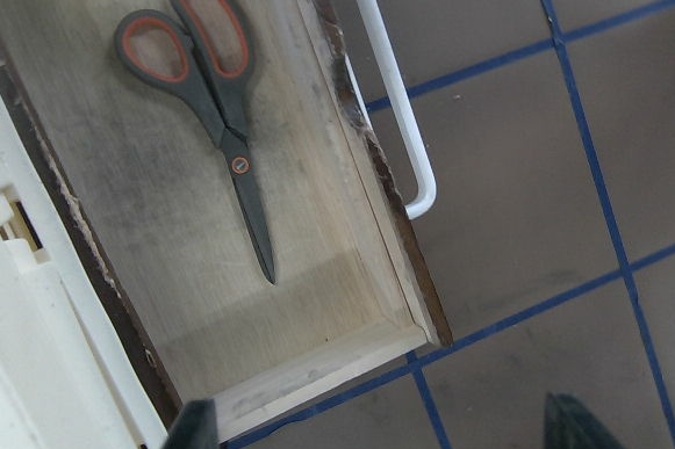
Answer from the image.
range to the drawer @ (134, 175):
33.6 centimetres
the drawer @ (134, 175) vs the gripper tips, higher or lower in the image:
higher
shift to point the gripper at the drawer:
14.0 centimetres to the left and 6.4 centimetres up
